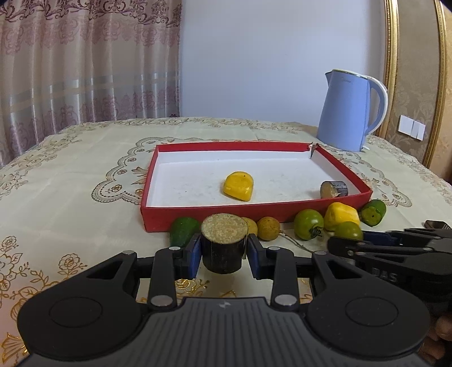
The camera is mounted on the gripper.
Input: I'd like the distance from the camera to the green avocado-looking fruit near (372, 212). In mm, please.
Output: 234 mm
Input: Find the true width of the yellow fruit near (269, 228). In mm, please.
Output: 23 mm
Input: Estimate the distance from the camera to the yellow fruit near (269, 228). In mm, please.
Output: 210 mm
